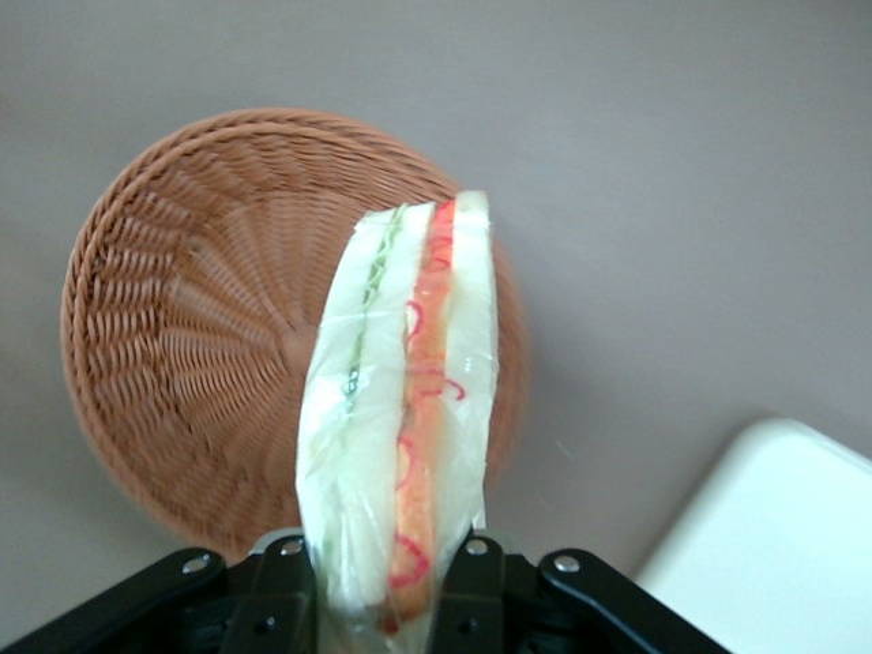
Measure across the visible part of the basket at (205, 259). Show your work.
Actual size ~ 26.9 cm
Edge pixels: (132, 496), (315, 112)
Size in pixels = sqrt((315 - 132)**2 + (496 - 112)**2) = 425 px
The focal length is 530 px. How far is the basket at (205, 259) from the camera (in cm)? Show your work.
Distance = focal length * actual size / size in pixels = 530 * 26.9 / 425 = 33.5 cm
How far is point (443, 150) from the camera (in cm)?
34.1
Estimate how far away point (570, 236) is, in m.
0.34
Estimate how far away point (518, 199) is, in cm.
34.2
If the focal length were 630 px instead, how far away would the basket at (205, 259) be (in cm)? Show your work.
Distance = focal length * actual size / size in pixels = 630 * 26.9 / 425 = 39.9 cm
